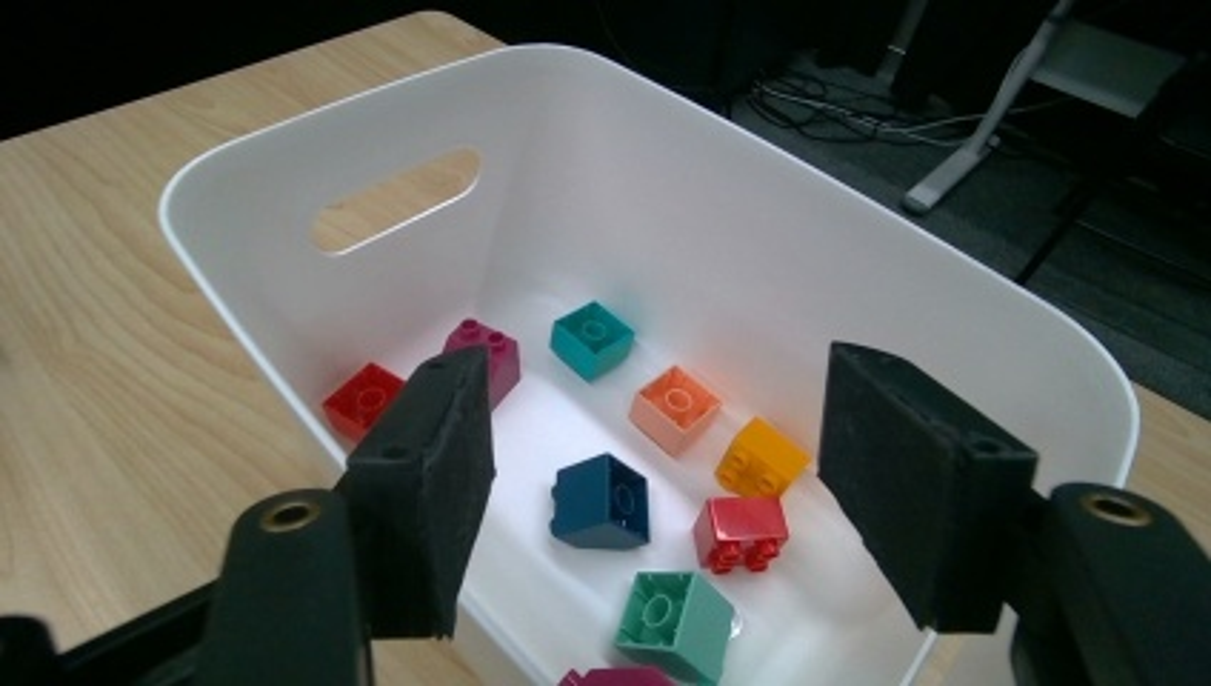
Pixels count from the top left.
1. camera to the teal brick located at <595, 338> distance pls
320 millimetres
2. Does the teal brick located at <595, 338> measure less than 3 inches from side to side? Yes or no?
yes
